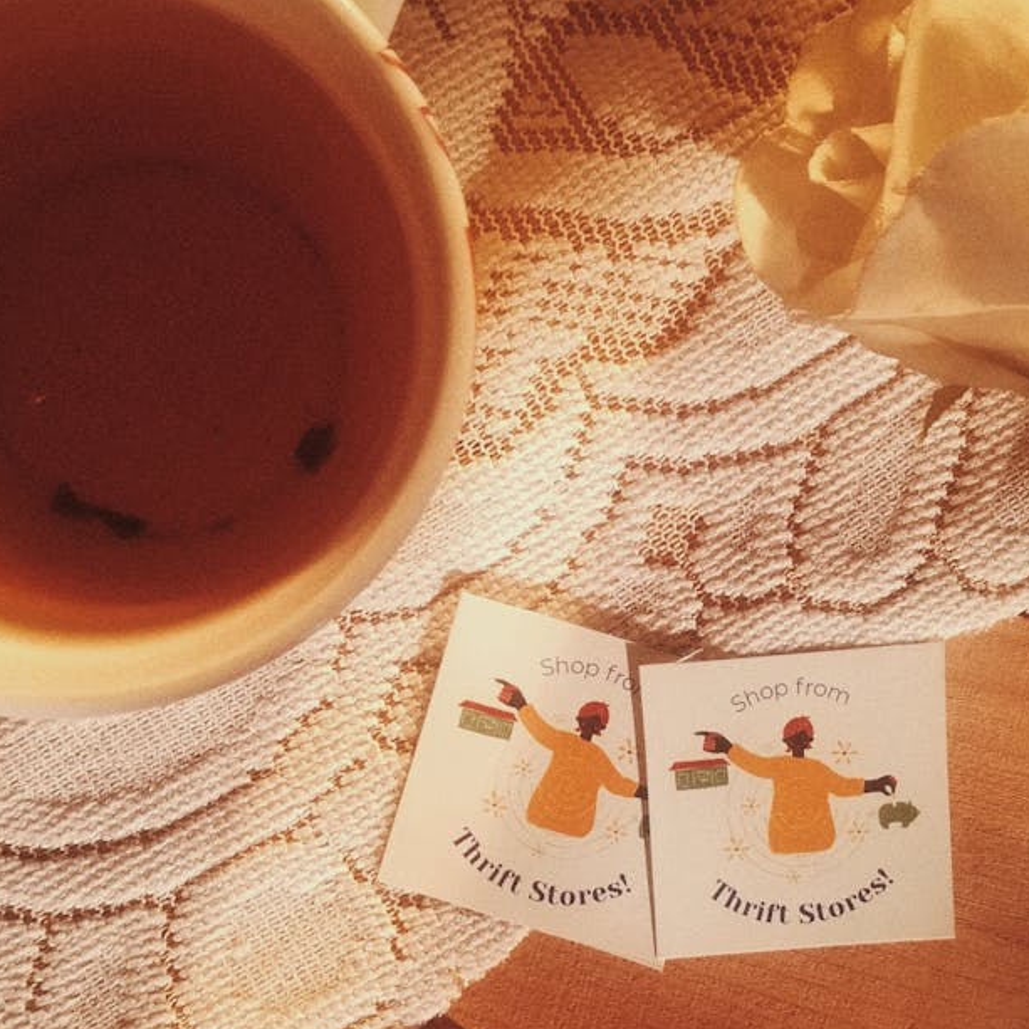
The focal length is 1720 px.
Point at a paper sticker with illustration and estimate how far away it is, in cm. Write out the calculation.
Location: (529, 783)
Edge pixels: (502, 603), (556, 934)
Apparent span = √((556 - 502)² + (934 - 603)²) = 335 px
Actual span ≈ 4.9 cm
Distance = focal length × actual span / apparent span = 1720 × 4.9 / 335 = 25.2 cm
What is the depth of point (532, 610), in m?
0.250
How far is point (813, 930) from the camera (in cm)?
25.1
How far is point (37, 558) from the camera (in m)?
0.209
